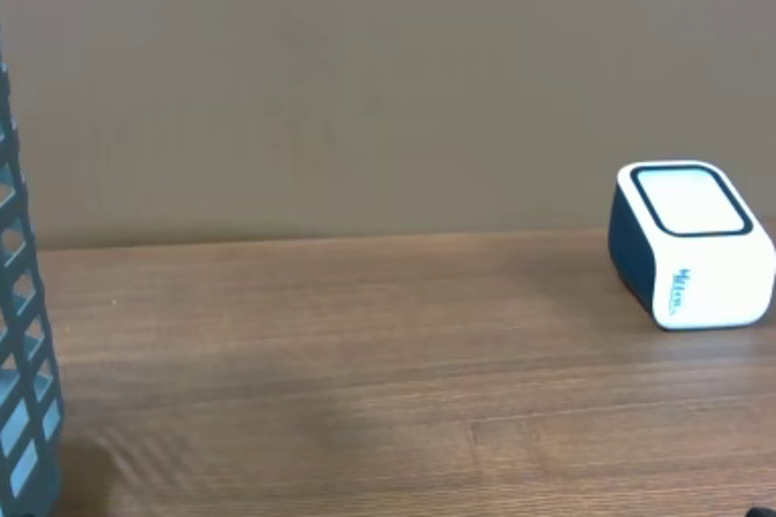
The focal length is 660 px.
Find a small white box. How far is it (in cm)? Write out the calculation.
Location: (691, 252)
Endpoints: (611, 248), (768, 240)
Apparent span = √((768 - 611)² + (248 - 240)²) = 157 px
True span ≈ 11.4 cm
Distance from the camera = focal length · true span / apparent span = 660 · 11.4 / 157 = 47.9 cm
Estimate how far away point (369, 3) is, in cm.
53.4
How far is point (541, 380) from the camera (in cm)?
42.3
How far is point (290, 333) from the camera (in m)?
0.477
